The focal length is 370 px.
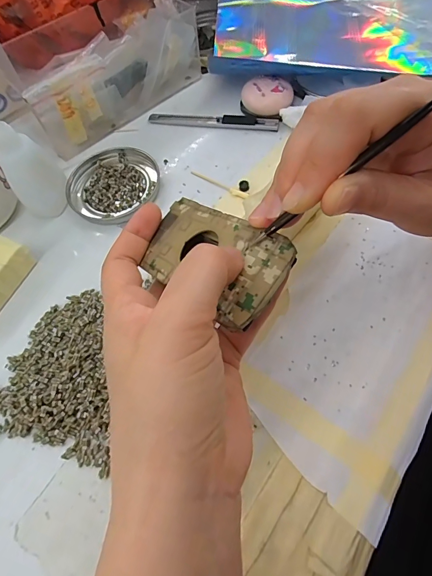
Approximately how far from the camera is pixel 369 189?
144mm

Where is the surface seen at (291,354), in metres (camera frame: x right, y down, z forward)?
(0.049, 0.041, 0.246)

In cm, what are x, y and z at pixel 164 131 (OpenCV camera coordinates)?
(-5.0, -15.3, 34.6)

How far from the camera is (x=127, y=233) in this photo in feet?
0.682

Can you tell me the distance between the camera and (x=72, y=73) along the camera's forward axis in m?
0.282

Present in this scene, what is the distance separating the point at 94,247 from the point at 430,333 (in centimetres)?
25.0

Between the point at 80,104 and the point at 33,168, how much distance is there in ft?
0.268

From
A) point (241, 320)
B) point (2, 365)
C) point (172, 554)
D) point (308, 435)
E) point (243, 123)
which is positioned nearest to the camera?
point (172, 554)

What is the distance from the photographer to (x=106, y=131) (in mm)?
352

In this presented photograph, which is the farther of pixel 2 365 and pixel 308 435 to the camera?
pixel 2 365

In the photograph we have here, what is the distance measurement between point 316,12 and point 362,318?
1.151 feet

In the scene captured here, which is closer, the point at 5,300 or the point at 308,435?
the point at 308,435

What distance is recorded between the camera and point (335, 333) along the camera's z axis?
0.819ft

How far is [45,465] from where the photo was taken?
234 millimetres

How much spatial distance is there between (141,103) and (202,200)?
5.26 inches

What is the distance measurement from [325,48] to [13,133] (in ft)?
1.029

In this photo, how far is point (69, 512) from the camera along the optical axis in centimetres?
22.3

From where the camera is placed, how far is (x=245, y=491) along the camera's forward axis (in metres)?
0.216

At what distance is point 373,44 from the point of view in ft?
1.123

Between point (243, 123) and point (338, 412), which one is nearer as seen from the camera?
point (338, 412)

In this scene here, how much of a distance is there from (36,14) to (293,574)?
1.593 ft

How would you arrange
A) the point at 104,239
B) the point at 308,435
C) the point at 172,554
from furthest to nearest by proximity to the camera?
the point at 104,239 > the point at 308,435 > the point at 172,554

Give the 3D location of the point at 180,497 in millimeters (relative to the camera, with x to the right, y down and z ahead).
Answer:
(-11, 67, 130)
